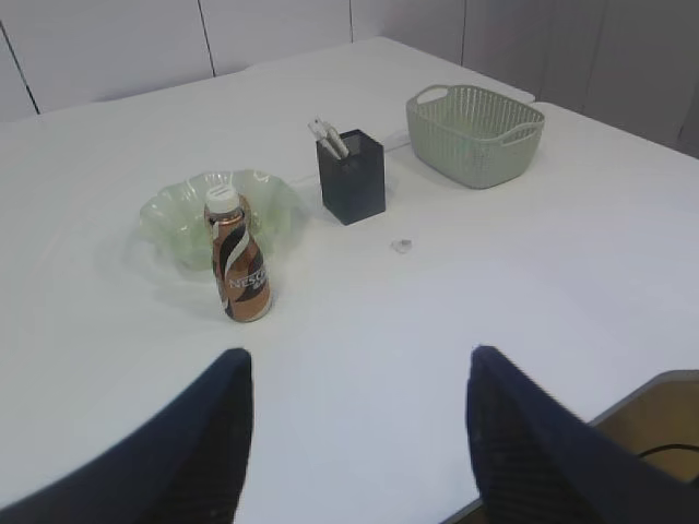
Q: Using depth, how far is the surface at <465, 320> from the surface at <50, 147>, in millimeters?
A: ~861 mm
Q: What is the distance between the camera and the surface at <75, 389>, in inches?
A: 22.4 in or so.
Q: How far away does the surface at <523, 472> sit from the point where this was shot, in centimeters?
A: Roughly 8.6 cm.
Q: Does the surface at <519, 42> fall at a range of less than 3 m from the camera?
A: yes
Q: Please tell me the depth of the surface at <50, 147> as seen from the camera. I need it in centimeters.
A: 103.2 cm from the camera.
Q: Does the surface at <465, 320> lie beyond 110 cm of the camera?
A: no
